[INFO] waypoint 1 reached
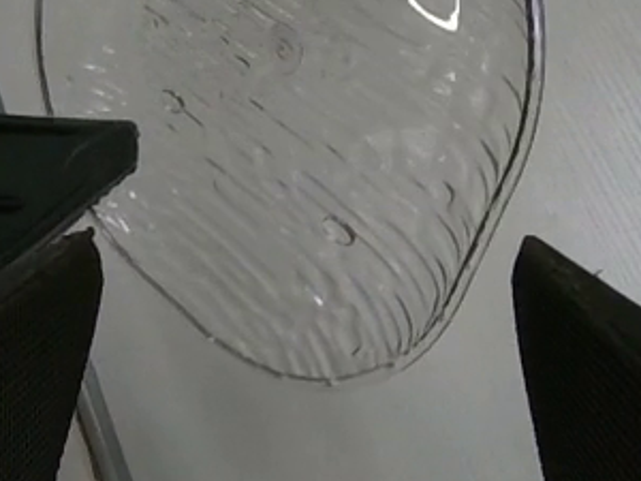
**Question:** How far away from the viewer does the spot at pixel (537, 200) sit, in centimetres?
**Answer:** 48.2 cm.

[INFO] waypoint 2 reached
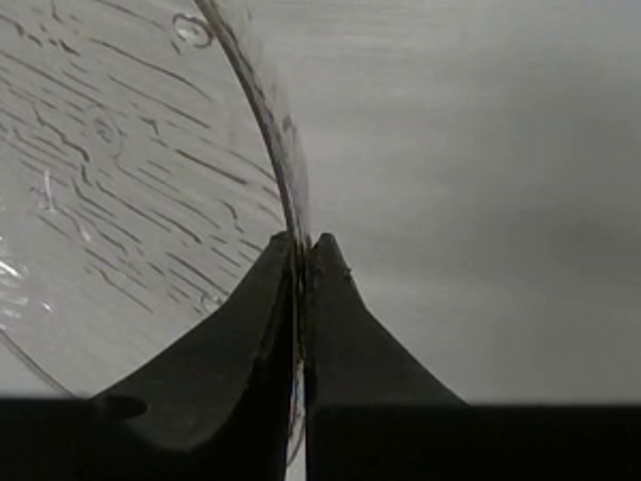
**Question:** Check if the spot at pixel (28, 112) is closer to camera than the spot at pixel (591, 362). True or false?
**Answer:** True

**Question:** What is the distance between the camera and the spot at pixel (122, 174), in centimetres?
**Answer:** Its depth is about 18.9 cm.

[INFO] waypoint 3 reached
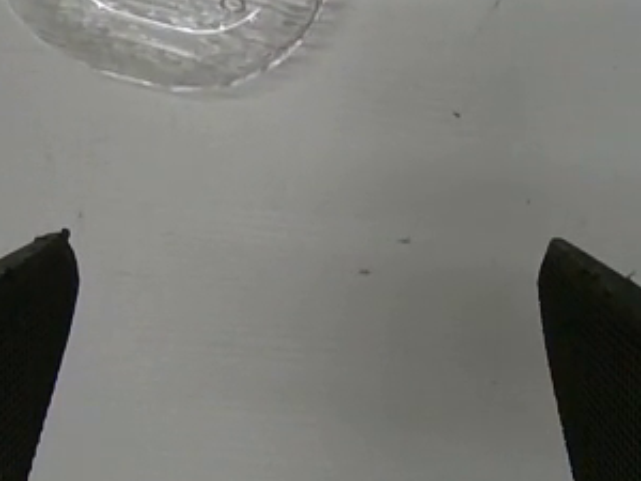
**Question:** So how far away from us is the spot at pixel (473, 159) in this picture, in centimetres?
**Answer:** The depth is 34.0 cm.

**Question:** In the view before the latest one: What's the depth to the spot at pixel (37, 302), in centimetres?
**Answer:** Approximately 20.6 cm.

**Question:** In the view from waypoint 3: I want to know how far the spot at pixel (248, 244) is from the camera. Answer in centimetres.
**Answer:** It's about 36.3 cm away.

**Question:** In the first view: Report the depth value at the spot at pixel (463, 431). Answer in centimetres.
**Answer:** The camera is 47.4 cm from the spot at pixel (463, 431).

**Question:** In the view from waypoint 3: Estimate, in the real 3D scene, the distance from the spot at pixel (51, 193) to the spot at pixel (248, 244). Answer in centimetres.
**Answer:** Somewhere around 9.0 cm.

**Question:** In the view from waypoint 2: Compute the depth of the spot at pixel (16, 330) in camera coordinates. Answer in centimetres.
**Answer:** Estimated at 21.0 cm.

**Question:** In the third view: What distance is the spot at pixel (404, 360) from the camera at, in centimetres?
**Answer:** Around 36.8 cm.

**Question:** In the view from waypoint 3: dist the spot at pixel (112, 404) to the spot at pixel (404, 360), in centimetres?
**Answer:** Close to 13.6 cm.

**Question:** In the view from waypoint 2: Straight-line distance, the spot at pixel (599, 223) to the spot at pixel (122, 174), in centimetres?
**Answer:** About 14.8 cm apart.

